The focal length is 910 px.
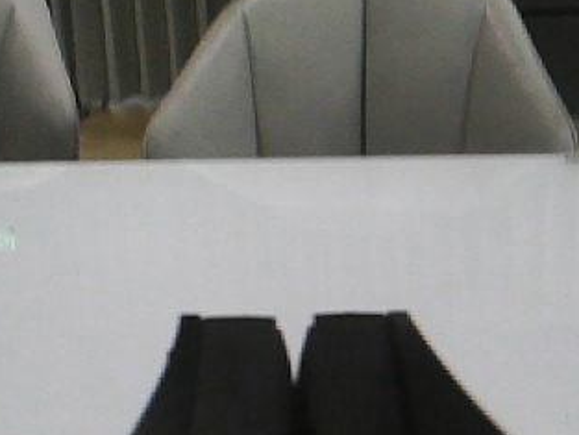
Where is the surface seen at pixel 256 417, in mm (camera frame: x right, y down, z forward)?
(-3, 21, 98)

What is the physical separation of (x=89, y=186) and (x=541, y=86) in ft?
1.556

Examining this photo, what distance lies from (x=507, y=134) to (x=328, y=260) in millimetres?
358

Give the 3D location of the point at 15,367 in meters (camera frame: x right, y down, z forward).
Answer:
(-0.166, 0.090, 0.563)

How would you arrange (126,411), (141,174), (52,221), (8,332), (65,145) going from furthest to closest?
1. (65,145)
2. (141,174)
3. (52,221)
4. (8,332)
5. (126,411)

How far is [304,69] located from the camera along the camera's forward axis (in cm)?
107.2

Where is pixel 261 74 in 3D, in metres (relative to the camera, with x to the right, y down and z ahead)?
(-0.033, -0.169, 1.068)

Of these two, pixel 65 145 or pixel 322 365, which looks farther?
pixel 65 145

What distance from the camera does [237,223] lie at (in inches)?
30.14

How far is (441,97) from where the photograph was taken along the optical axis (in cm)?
102.8

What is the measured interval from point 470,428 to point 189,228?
675 mm

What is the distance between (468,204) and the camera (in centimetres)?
78.8

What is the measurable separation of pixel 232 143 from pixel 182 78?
95 mm

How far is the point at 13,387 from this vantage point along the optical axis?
1.774ft

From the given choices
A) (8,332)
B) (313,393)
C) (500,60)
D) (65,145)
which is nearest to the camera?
(313,393)

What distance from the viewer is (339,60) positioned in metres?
1.075

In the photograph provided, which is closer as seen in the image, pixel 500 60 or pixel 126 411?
pixel 126 411

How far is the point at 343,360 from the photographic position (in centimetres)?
11.1

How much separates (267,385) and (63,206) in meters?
0.743

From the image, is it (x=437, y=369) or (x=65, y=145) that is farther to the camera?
(x=65, y=145)

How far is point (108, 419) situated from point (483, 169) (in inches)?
19.27

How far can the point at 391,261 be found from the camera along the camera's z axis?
0.685 meters

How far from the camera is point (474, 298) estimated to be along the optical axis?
0.626 meters
